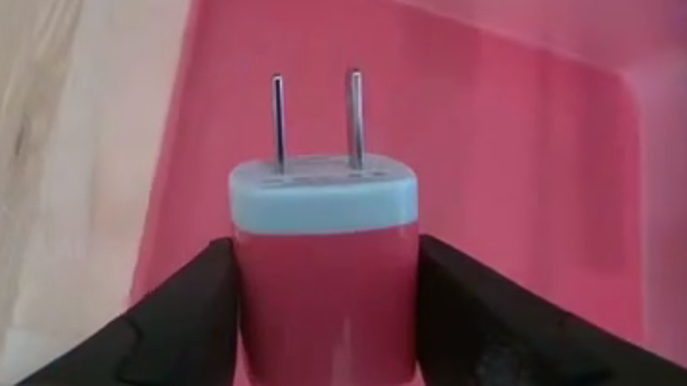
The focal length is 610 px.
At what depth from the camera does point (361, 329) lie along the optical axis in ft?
0.301

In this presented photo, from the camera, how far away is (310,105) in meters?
0.253

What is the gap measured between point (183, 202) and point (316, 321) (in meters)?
0.145

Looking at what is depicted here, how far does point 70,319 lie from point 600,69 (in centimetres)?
28.2

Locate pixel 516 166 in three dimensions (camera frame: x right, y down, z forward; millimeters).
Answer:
(80, -13, 295)

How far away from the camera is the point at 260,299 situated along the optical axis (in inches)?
3.54

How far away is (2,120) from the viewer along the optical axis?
20.0 centimetres

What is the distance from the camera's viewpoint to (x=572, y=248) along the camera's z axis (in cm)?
30.0

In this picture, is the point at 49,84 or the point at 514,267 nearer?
the point at 49,84

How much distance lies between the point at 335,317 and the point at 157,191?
147mm

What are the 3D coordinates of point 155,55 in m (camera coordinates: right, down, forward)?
(-0.074, -0.054, 0.228)

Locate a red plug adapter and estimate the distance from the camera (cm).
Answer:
(323, 267), 8.9 cm

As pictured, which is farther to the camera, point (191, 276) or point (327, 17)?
point (327, 17)

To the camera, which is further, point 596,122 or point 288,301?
point 596,122

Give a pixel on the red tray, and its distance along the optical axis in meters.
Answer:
[568,138], 0.311 meters

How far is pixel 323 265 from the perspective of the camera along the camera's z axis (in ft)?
0.293

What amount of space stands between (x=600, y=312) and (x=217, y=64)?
0.210m

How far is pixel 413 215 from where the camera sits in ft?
0.304

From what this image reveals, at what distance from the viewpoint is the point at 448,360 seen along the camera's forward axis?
0.089m
